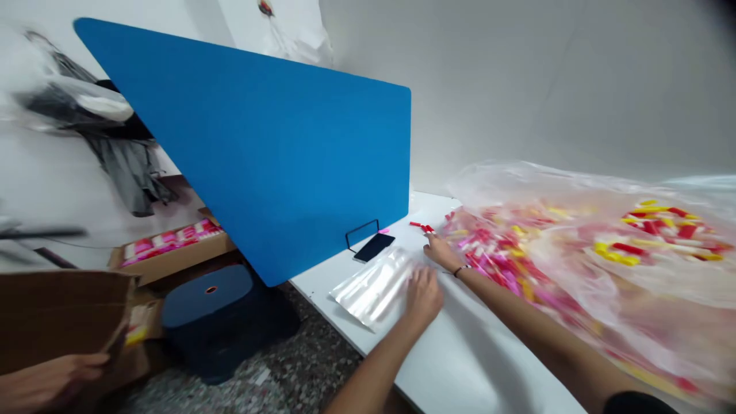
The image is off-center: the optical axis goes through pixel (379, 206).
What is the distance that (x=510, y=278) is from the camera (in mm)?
381

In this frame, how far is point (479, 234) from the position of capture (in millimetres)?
472

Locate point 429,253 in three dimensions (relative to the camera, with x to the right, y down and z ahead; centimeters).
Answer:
(12.8, 16.0, 46.0)

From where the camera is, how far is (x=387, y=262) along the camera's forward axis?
484mm

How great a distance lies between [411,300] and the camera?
1.222 ft

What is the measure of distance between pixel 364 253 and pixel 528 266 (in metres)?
0.418

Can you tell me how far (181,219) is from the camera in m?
1.123

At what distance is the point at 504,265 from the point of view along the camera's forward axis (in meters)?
0.394

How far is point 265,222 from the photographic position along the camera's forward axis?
388mm

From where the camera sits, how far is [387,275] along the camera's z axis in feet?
1.502

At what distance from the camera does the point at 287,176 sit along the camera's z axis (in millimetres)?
394

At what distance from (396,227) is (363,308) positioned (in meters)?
0.408

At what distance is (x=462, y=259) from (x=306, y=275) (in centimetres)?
42.8

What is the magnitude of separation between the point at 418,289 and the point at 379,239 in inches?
11.72

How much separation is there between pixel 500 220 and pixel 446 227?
16.2 centimetres

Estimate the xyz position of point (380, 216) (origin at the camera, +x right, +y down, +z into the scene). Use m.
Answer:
(0.004, 0.052, 0.679)

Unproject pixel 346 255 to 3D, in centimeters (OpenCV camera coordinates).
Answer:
(-10.6, 21.0, 58.3)
